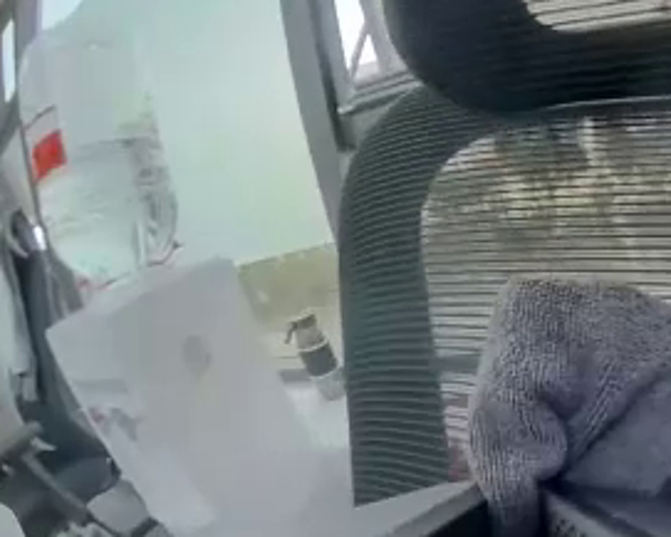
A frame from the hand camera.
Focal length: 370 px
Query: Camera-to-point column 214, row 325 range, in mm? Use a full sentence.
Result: The estimated depth of point column 214, row 325 from the camera is 780 millimetres.
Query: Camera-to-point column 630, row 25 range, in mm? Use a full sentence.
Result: The estimated depth of point column 630, row 25 from the camera is 91 millimetres.
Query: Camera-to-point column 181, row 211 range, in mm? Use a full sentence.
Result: The estimated depth of point column 181, row 211 from the camera is 1471 millimetres.
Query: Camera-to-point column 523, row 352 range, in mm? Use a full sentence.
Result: The estimated depth of point column 523, row 352 from the camera is 87 millimetres.
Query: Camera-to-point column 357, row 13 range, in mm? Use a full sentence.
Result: The estimated depth of point column 357, row 13 from the camera is 1005 millimetres.
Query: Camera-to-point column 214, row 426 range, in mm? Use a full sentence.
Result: The estimated depth of point column 214, row 426 from the camera is 740 millimetres.
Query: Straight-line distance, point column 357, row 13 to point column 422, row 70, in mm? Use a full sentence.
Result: The straight-line distance between point column 357, row 13 and point column 422, row 70 is 1072 millimetres.
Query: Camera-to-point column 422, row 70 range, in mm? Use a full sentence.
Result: Measured from the camera, point column 422, row 70 is 140 millimetres away.
